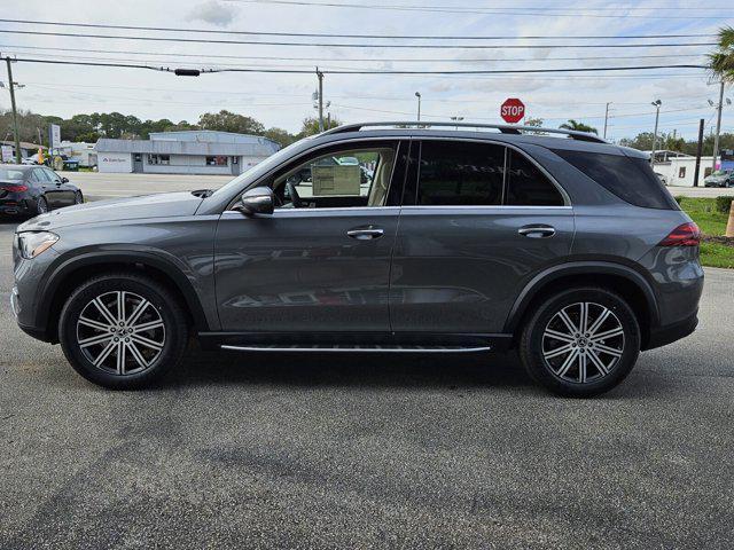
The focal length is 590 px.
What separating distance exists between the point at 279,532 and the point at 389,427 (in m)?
1.19

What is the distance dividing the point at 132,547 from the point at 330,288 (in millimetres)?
1982

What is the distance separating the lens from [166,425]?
3.59 m

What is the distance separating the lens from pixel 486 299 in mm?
4035

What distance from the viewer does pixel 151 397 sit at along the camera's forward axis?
404 cm

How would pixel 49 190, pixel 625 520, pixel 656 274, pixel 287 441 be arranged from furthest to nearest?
pixel 49 190, pixel 656 274, pixel 287 441, pixel 625 520

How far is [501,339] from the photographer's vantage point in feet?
13.5

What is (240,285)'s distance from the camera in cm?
397

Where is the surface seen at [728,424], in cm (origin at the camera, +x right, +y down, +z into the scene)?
(232, 96, 380)

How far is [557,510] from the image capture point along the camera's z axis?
280 cm

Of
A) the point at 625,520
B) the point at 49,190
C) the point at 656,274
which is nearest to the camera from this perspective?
the point at 625,520

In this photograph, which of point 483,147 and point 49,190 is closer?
point 483,147

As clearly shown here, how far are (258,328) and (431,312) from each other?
3.88 feet

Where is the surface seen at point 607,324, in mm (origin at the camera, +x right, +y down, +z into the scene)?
(1665, 346, 4113)

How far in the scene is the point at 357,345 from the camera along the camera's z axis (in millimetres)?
4102

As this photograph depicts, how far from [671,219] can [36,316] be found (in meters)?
4.37

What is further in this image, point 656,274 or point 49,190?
point 49,190

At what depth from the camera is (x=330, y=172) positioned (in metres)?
4.61

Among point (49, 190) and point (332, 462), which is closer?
point (332, 462)

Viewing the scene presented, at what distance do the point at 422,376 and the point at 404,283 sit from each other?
959mm

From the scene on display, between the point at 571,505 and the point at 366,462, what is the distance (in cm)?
105

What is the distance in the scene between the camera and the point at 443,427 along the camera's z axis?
365 cm

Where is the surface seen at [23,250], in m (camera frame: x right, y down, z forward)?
(-2.36, -0.17, 4.07)
